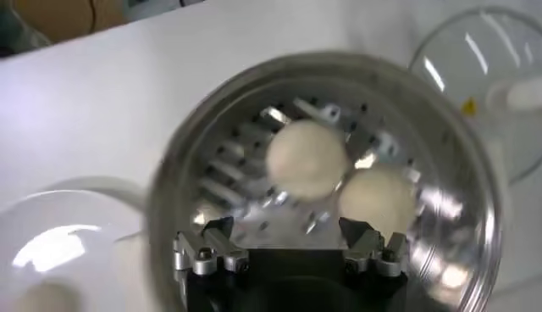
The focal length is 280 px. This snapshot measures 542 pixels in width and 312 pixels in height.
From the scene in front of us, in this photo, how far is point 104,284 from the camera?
410 mm

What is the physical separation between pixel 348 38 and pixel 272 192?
29.2 cm

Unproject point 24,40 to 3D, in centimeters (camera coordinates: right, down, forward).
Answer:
(-86.1, -40.3, 95.3)

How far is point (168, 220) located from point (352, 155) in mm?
191

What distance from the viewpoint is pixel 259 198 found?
284 millimetres

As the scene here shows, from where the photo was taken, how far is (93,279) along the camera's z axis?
0.41 meters

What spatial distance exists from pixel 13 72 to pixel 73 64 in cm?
7.8

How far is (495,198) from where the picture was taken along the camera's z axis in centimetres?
22.9

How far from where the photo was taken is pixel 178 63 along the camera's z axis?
1.344ft

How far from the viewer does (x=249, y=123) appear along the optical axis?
0.899 ft

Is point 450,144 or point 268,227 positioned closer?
point 450,144

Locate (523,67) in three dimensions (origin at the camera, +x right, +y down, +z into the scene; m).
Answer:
(0.419, -0.151, 0.463)

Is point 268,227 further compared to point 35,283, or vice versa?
point 35,283

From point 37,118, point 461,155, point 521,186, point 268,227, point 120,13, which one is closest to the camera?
point 461,155

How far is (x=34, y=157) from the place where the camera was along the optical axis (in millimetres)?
396

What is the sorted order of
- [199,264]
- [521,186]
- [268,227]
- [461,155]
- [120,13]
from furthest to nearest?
[120,13]
[521,186]
[268,227]
[461,155]
[199,264]

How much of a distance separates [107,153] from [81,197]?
0.224ft

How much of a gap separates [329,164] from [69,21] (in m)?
1.12

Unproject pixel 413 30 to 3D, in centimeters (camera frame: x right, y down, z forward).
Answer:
(22.4, -20.4, 44.2)

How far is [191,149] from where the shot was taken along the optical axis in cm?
26.2

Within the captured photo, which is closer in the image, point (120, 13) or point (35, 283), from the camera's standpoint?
point (35, 283)

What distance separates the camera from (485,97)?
0.46 m

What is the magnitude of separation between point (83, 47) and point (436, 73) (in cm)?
54.2
